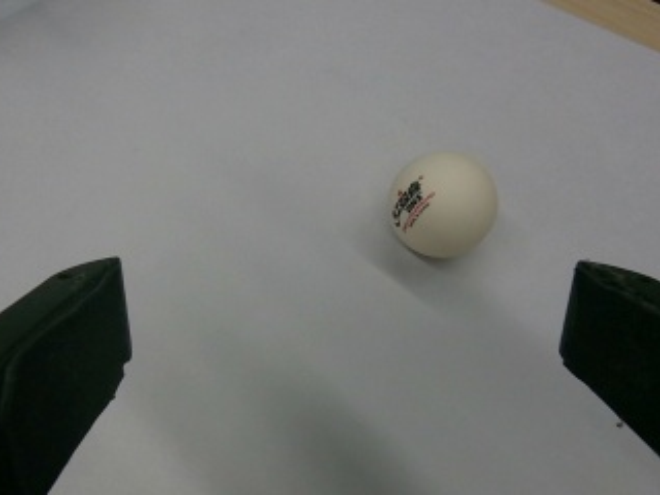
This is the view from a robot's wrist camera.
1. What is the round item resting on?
The round item is on a pale grey-white surface.
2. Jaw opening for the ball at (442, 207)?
3.7 centimetres
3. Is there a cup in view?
No, there isn't.
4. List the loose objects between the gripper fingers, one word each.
Ball
